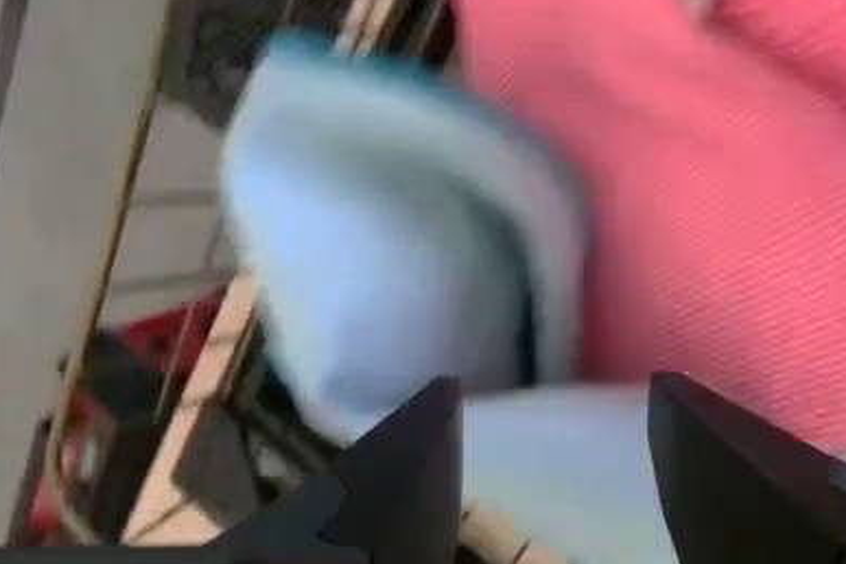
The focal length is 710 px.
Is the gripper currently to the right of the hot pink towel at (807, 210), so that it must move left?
no
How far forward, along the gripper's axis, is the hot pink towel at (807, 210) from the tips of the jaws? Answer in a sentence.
Looking down the gripper's axis, the fingertips are behind the hot pink towel at (807, 210) by 38 millimeters.
